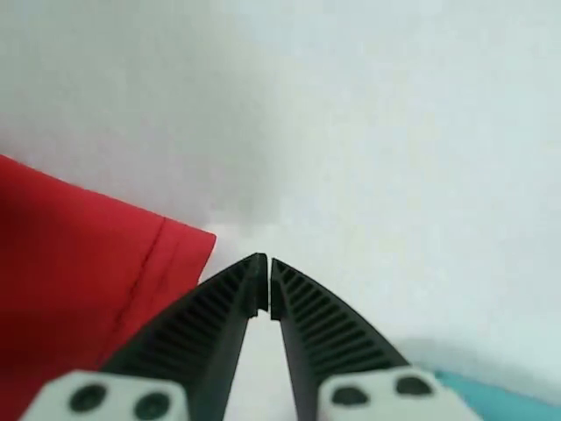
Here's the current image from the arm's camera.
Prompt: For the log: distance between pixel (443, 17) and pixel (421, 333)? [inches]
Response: 4.4 in

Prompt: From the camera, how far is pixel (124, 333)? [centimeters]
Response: 14.7 cm

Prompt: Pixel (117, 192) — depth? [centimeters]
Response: 13.5 cm

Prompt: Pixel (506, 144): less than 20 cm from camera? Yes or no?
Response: Yes

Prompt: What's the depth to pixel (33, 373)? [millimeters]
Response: 151 mm

